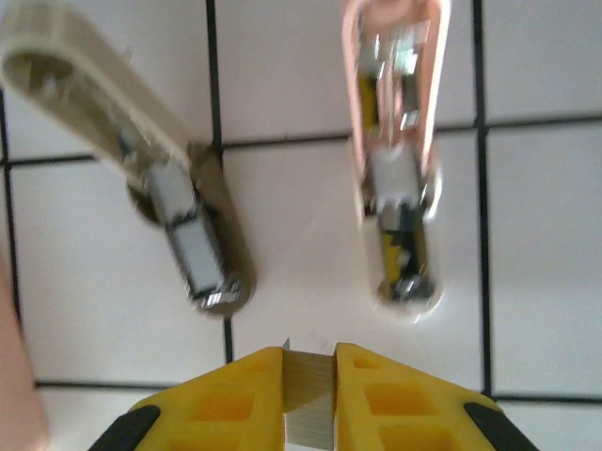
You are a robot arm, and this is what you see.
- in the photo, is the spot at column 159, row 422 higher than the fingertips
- No.
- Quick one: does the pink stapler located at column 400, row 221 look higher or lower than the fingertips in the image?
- In the image, the pink stapler located at column 400, row 221 appears higher than the fingertips.
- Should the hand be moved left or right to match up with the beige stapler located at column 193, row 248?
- The beige stapler located at column 193, row 248? left.
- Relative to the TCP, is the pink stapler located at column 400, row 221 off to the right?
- Yes
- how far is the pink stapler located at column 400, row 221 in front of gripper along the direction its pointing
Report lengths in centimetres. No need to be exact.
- Close to 4 centimetres.
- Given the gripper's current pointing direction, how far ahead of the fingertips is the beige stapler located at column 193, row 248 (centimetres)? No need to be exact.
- Around 5 centimetres to go.
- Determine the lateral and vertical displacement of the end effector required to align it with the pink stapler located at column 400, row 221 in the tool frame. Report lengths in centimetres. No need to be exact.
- Move 3 centimetres right and 2 centimetres up.
